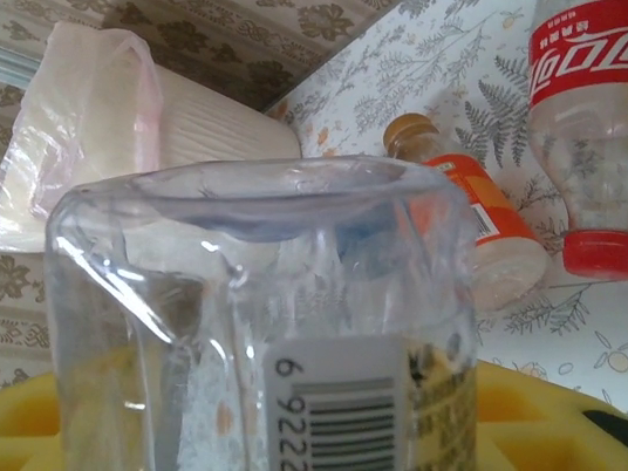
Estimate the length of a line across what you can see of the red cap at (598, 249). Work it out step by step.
Actual size ≈ 2.1 cm
Opposite edges: (598, 230), (598, 277)
Size in the image = 277 − 230 = 47 px
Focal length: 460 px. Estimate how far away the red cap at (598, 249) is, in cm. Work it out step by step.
Distance from the camera = focal length × actual size ÷ size in the image = 460 × 2.1 ÷ 47 = 20.6 cm
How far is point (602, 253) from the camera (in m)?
0.198
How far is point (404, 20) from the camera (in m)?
0.449
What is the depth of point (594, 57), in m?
0.208
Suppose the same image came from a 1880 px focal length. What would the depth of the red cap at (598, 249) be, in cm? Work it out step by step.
Distance from the camera = focal length × actual size ÷ size in the image = 1880 × 2.1 ÷ 47 = 84.0 cm
